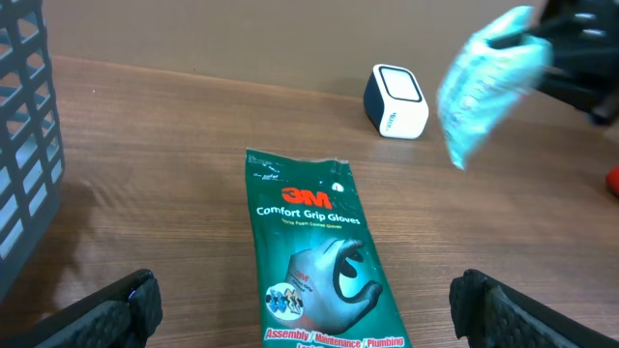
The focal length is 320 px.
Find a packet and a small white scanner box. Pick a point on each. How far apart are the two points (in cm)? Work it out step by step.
Packet: pixel (327, 303), depth: about 24.9 cm
Small white scanner box: pixel (394, 101), depth: about 52.5 cm
Difference across the image: about 25.9 cm
Depth difference = 52.5 - 24.9 = 27.6 cm
Total distance = sqrt(difference across the image^2 + depth difference^2) = sqrt(25.9^2 + 27.6^2) = 37.8 cm
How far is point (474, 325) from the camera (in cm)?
8.9
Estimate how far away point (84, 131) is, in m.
0.379
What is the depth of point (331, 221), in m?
0.324
